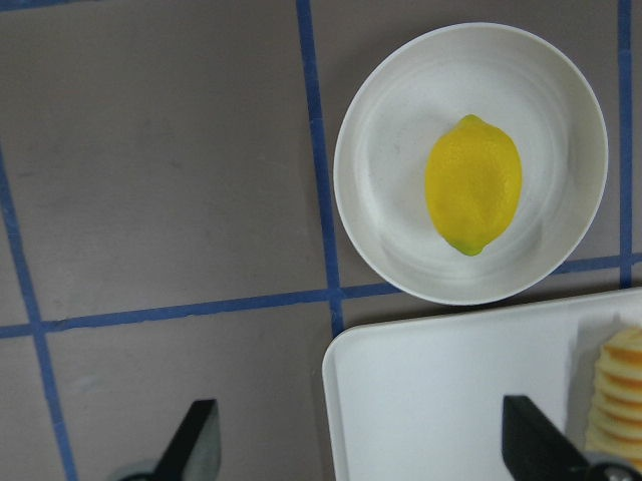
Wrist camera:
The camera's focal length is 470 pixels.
Claim one: the bowl at pixel x=496, y=72 is bigger than the lemon at pixel x=473, y=170. Claim two: the lemon at pixel x=473, y=170 is bigger than the bowl at pixel x=496, y=72. Which claim is true, claim two or claim one?
claim one
With pixel columns counted from the left edge, is the centre column minus the bowl at pixel x=496, y=72's column positive or negative?
negative
Would the lemon at pixel x=473, y=170 slide through a gap that the bowl at pixel x=496, y=72 only barely fits through?
yes
